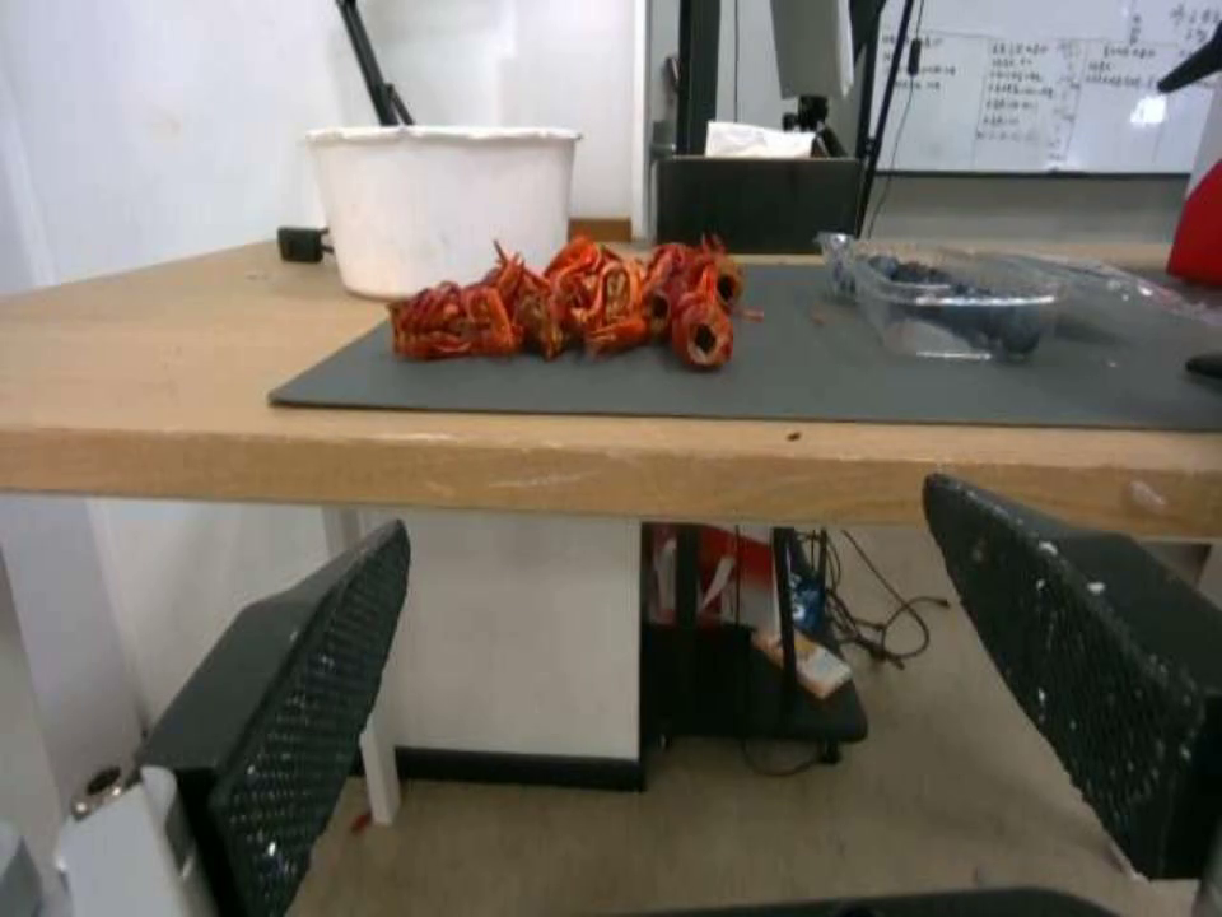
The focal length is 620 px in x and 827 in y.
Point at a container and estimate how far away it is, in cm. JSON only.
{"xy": [418, 199], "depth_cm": 44.1}
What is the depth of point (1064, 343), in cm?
35.6
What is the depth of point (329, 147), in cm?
45.0
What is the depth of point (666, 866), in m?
1.036
